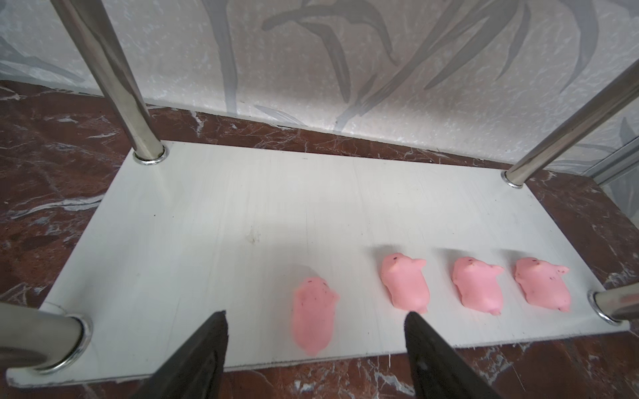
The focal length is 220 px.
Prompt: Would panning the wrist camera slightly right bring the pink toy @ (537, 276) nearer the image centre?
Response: yes

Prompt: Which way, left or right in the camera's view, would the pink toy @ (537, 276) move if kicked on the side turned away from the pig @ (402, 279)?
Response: left

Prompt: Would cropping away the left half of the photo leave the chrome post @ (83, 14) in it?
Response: no

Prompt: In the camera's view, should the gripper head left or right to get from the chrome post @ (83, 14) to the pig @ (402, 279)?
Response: right

